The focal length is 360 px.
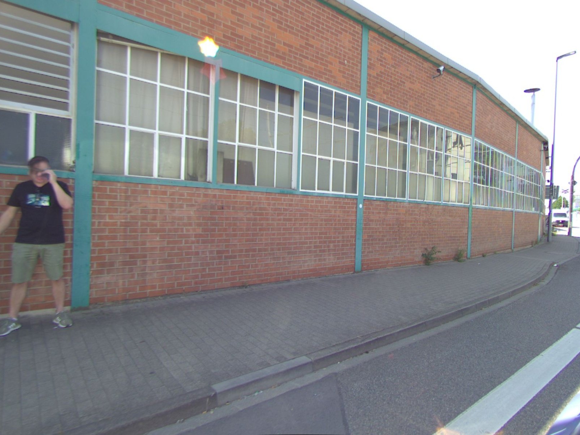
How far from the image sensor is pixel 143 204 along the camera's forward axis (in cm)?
485

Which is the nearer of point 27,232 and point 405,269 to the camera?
point 27,232

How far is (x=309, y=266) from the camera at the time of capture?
6663 mm

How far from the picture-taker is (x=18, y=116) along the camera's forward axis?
4225mm

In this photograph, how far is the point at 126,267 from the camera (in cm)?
475

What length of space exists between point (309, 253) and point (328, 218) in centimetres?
78

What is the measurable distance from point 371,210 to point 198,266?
13.2 feet

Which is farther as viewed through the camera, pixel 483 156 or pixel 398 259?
pixel 483 156

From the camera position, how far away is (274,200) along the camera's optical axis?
6.14m

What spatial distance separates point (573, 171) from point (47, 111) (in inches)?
1232

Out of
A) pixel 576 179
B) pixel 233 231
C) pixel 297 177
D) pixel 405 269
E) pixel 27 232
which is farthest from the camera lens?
pixel 576 179

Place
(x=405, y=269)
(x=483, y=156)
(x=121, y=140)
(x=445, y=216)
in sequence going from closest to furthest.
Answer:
(x=121, y=140)
(x=405, y=269)
(x=445, y=216)
(x=483, y=156)

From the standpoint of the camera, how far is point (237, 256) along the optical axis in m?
5.71

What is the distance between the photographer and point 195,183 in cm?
524

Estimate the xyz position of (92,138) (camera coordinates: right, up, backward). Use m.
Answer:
(-2.40, 0.93, -4.46)

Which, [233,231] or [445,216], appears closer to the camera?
[233,231]

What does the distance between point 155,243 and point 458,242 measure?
8.41 metres

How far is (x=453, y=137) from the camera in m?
10.9

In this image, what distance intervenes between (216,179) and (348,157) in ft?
12.2

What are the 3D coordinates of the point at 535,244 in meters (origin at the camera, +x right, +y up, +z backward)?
(11.55, -1.21, -16.57)

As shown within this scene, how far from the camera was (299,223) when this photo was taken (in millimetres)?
6476

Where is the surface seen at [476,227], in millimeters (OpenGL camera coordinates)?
(5736, -303, -10875)

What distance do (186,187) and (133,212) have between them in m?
0.78
